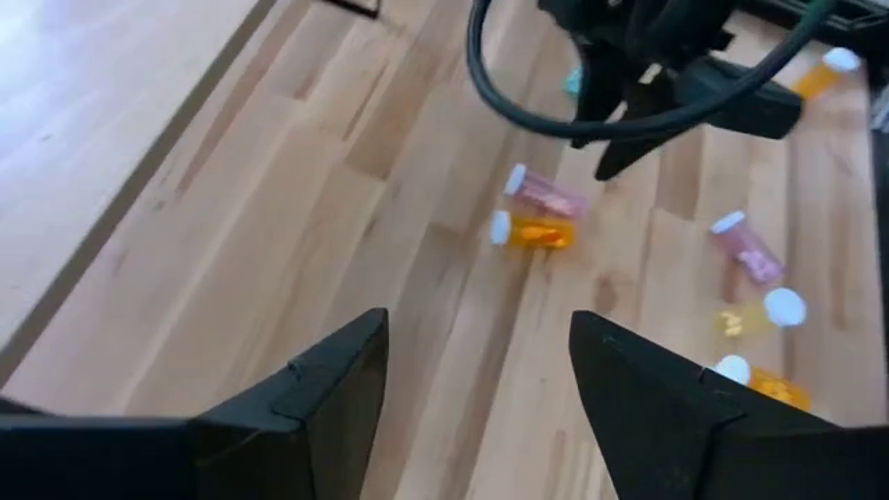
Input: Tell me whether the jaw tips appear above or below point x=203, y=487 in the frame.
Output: In the frame, the jaw tips are above point x=203, y=487.
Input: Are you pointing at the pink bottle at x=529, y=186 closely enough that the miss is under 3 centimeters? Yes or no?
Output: No
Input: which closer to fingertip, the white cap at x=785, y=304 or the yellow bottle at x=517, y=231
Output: Closer one's the yellow bottle.
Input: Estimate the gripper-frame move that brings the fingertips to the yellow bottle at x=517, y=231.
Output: Shift 4.4 centimeters to the right, 4.9 centimeters down and 24.4 centimeters forward.
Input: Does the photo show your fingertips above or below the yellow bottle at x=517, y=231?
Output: The fingertips appear below the yellow bottle at x=517, y=231 in the photo.
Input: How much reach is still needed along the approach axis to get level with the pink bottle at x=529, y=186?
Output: That'd be 28.4 centimeters.
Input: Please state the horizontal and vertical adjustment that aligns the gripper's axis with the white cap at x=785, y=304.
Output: The alignment correction needed for the white cap at x=785, y=304 in gripper coordinates is 22.8 centimeters to the right and 8.6 centimeters down.
